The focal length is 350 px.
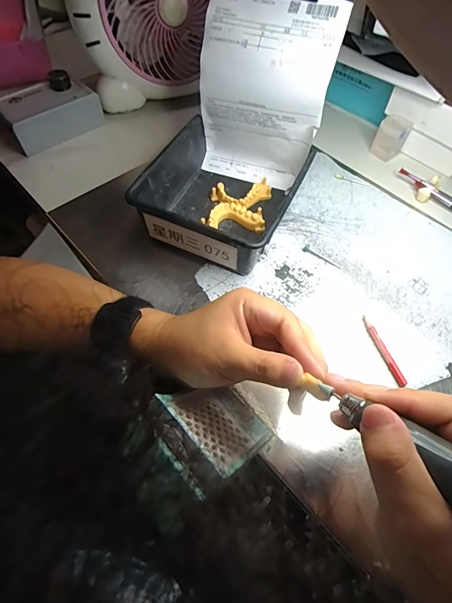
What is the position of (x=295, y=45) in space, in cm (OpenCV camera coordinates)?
(7.2, -26.7, 36.3)

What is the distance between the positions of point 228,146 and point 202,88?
0.253ft

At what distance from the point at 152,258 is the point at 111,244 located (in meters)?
0.056

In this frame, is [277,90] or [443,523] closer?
[443,523]

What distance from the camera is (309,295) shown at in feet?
1.266

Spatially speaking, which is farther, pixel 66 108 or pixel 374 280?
pixel 66 108

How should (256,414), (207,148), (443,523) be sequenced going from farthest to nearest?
(207,148) > (256,414) > (443,523)

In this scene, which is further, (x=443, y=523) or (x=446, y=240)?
(x=446, y=240)

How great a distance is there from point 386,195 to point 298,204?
127 millimetres

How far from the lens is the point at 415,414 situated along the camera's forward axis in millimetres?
185

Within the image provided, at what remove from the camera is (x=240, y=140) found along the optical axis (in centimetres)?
45.4

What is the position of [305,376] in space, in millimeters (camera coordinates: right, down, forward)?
(52, 49, 226)

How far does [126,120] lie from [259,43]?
0.886 ft

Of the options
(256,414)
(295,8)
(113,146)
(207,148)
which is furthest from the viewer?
(113,146)

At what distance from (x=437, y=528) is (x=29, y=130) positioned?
58.0 centimetres

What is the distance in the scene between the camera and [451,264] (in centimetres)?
41.2

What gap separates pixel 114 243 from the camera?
420 mm

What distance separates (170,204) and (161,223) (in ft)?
0.231

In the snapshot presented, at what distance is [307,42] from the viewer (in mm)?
359

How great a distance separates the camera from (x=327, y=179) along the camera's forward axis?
490 millimetres

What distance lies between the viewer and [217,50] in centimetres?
38.9

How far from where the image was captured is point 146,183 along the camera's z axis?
0.389m

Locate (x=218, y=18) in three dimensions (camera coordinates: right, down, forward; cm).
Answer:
(-0.8, -30.7, 37.7)
